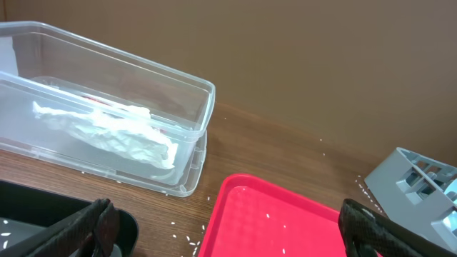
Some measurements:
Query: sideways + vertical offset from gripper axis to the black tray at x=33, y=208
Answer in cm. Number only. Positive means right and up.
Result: [-17.9, -8.6]
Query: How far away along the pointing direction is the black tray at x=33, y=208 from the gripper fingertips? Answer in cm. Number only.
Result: 8.6
